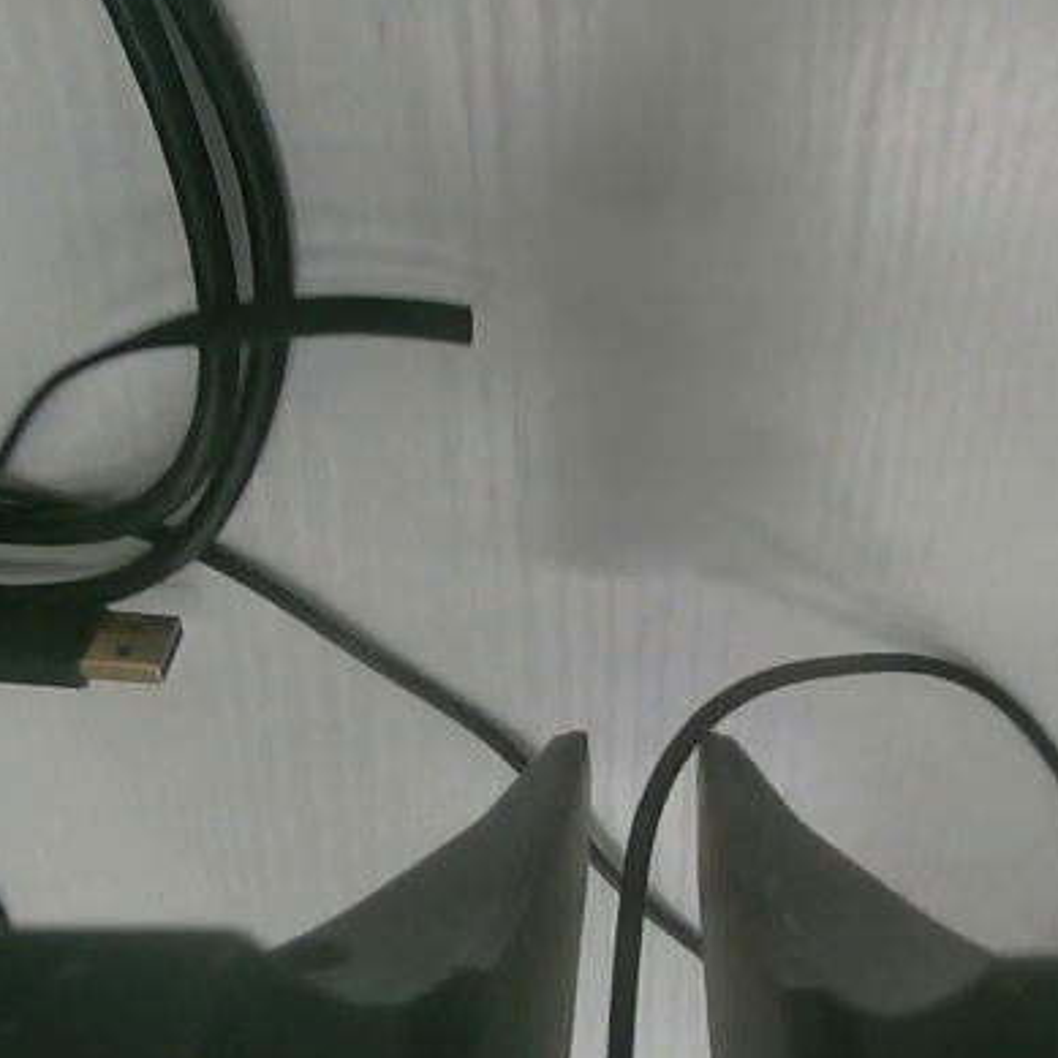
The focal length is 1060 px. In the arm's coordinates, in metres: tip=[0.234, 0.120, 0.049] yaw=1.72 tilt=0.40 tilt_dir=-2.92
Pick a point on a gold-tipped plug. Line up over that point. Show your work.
Gold-tipped plug: at (129, 640)
Going straight down, the gripper lands at: (645, 641)
Gap right in the picture ≈ -0.083 m
Gap up in the picture ≈ 0.007 m
Picture right, in the arm's axes = (cos(yaw), sin(yaw)) = (cos(1.72), sin(1.72)) = (-0.149, 0.989)
Picture up, in the arm's axes = (-sin(yaw), cos(yaw)) = (-0.989, -0.149)
Move = gap right · picture right + gap up · picture up = -0.083 · (-0.149, 0.989) + 0.007 · (-0.989, -0.149) = (0.005, -0.083) m
New position = tip + move = (0.234, 0.120) + (0.005, -0.083) = (0.239, 0.037) m
Distance to move = √(0.005² + (-0.083)²) = 0.083 m
Lined up before moving (within 0.02 m)? 0.083 ≥ 0.02, so no
